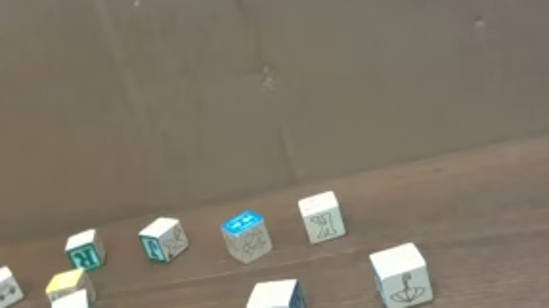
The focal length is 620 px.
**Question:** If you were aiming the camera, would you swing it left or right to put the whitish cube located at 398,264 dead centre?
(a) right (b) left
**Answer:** a

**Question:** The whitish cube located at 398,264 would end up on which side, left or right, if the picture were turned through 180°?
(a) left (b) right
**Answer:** a

